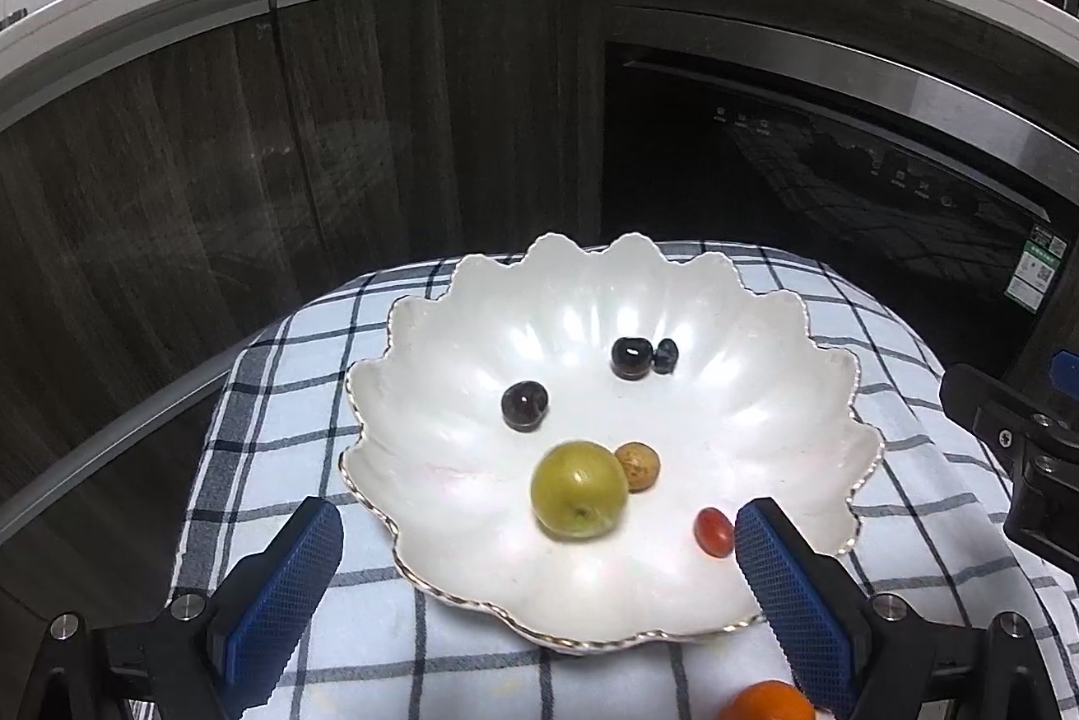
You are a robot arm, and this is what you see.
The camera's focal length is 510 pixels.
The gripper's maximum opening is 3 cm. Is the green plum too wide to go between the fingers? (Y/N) Y
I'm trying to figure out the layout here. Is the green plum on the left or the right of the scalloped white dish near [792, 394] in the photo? left
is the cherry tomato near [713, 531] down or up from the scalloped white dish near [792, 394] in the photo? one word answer down
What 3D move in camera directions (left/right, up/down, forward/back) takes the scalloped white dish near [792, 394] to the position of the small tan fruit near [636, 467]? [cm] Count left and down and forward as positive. [+10.7, +3.6, -2.7]
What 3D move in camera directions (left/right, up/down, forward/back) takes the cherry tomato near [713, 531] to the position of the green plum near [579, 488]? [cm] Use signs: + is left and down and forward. [+7.0, -2.9, -1.1]
